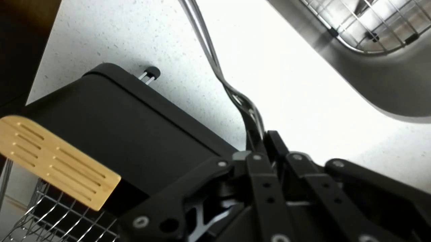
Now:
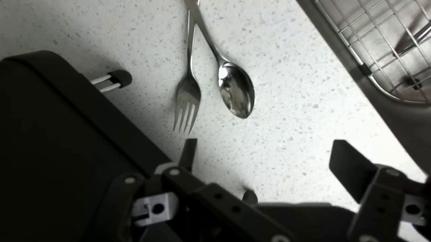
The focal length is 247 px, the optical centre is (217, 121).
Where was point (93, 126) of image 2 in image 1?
[150, 106]
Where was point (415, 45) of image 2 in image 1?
[369, 6]
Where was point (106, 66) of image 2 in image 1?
[139, 65]
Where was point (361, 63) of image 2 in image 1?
[329, 27]
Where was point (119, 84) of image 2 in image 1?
[153, 77]
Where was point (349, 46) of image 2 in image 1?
[317, 15]
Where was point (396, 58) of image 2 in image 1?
[356, 19]
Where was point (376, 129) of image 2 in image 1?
[333, 79]
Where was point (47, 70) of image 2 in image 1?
[114, 76]
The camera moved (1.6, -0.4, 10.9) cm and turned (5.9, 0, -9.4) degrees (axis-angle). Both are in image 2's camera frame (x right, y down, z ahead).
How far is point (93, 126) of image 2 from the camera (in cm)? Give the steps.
In image 1: (150, 106)
Lens distortion: small
With the camera's turn undone = (150, 106) rotated by (-5.9, 0, 9.4) degrees = (151, 121)
Disparity in x = 151 - 93 = 58 px
Pixels from centre = 151 - 217 = -66 px
Depth = (focal length * move right - pixels from centre * move ahead) / disparity = (247 * 1.6 - (-66) * 10.9) / 58 = (395.2 - (-719.4)) / 58 = 1114.6 / 58 = 19.2 cm
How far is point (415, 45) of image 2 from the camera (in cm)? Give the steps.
In image 1: (369, 6)
Lens distortion: small
With the camera's turn undone = (369, 6) rotated by (-5.9, 0, 9.4) degrees = (378, 60)
Disparity in x = 378 - 415 = -37 px
Pixels from centre = 378 - 217 = 161 px
Depth = (focal length * move right - pixels from centre * move ahead) / disparity = (247 * 1.6 - 161 * 10.9) / (-37) = (395.2 - 1754.9) / (-37) = -1359.7 / (-37) = 36.7 cm
